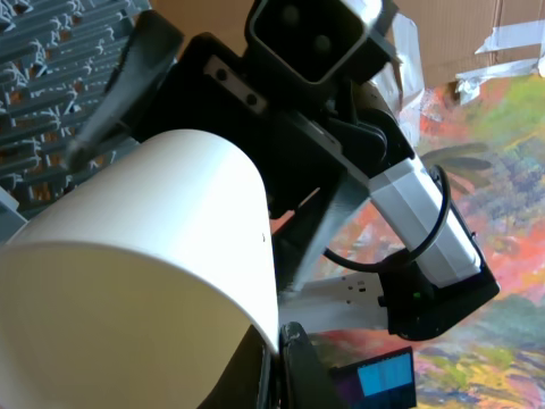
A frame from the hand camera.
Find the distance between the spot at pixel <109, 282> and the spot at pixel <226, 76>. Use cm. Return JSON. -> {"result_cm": 11.9}
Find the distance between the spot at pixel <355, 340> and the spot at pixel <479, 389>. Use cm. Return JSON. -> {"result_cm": 89.2}
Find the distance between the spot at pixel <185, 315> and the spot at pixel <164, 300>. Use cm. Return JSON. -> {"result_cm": 1.0}
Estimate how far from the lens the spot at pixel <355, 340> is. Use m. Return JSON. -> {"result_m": 1.437}
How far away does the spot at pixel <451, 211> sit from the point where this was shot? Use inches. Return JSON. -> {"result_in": 14.1}
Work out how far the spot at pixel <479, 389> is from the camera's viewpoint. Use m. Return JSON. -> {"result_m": 1.812}
